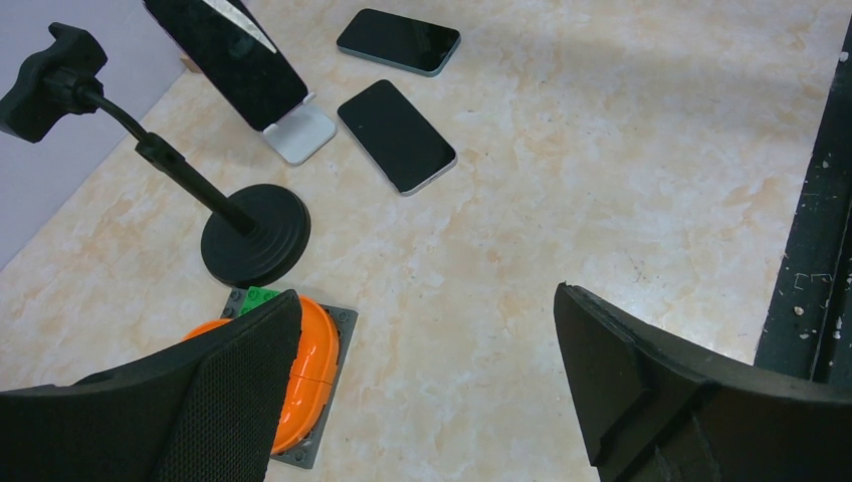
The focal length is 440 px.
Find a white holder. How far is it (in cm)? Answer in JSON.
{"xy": [302, 131], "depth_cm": 48.3}
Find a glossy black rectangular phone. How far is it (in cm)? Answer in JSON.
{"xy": [214, 29], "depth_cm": 39.5}
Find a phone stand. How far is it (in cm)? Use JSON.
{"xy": [255, 233], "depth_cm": 42.2}
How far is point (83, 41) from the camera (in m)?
0.27
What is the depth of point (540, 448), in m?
0.32
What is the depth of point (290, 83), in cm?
43.7
